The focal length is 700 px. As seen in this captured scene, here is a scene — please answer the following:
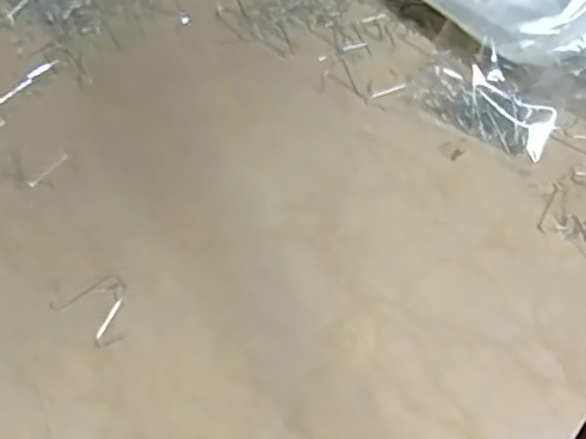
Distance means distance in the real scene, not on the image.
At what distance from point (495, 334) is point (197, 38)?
27.3 cm

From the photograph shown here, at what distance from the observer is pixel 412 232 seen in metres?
0.394

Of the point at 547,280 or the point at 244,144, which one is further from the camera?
the point at 244,144

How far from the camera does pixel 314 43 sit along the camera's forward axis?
0.469 m

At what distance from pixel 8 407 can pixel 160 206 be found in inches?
4.87

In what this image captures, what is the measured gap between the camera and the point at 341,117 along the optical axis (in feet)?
1.439

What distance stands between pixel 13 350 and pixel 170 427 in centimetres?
8.9

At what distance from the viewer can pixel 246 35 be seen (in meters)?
0.475

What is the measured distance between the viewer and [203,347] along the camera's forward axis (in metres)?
0.363

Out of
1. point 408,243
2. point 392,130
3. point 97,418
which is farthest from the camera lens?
point 392,130

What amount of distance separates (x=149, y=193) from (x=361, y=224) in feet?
0.398

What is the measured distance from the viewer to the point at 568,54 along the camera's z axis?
42.9 cm

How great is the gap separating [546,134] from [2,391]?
0.328 meters

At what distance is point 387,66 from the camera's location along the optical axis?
0.458m

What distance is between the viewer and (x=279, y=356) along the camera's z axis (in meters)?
0.357

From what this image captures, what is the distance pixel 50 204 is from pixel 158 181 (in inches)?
2.36

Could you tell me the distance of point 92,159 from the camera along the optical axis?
424mm

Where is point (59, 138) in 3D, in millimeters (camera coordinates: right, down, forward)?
(-138, -49, 436)

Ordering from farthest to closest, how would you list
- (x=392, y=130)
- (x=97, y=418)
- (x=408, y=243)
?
(x=392, y=130) → (x=408, y=243) → (x=97, y=418)

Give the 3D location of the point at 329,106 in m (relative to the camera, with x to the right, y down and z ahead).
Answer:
(0.024, -0.072, 0.444)

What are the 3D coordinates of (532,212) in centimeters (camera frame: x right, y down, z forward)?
(14.1, -0.4, 39.7)

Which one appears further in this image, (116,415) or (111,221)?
(111,221)

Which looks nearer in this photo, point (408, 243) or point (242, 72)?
point (408, 243)
